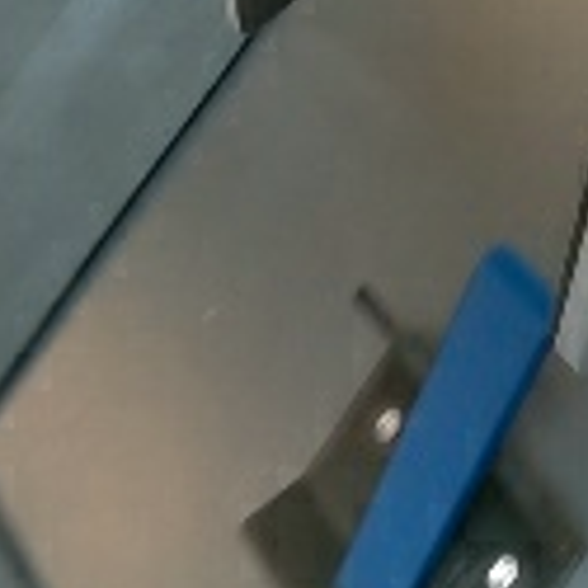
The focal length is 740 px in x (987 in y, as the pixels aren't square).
**Question:** Estimate depth: the surface at <209, 87>. Give it in centimetres.
**Answer:** Estimated at 44.6cm.

**Question:** If I'm looking through this camera, how far away is the surface at <505, 345>? Give it in centimetres.
**Answer:** Roughly 25.6cm.

**Question:** Using depth, how far is the surface at <331, 312> from the surface at <505, 345>? Give it in centimetres.
**Answer:** They're about 15.0cm apart.

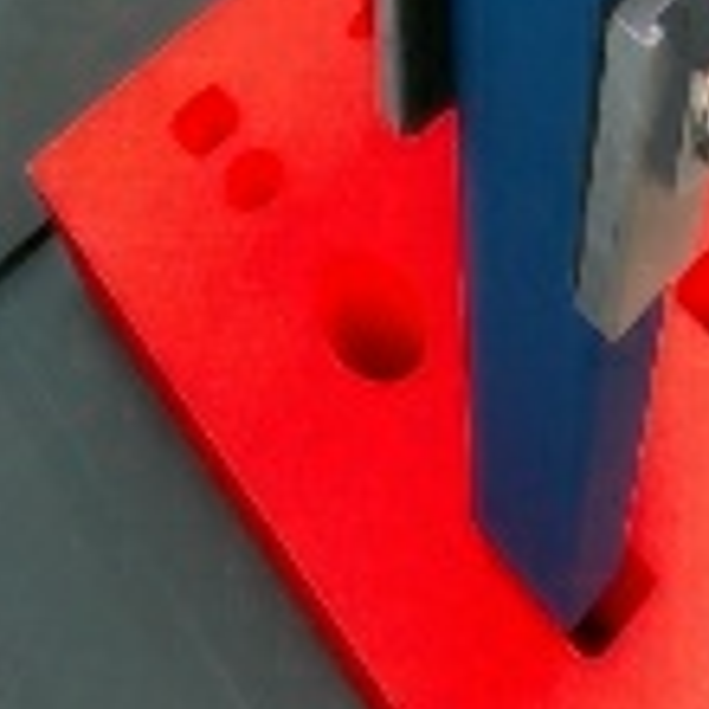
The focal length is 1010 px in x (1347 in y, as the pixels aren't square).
**Question:** Estimate depth: the surface at <183, 551>. Give it in centimetres.
**Answer:** Estimated at 31.3cm.

**Question:** If I'm looking through this camera, how far away is the surface at <480, 679>? Give it in centimetres.
**Answer:** Roughly 23.0cm.

**Question:** Using depth, how far is the surface at <480, 679> from the surface at <170, 286>? Give it in centimetres.
**Answer:** They're about 12.3cm apart.

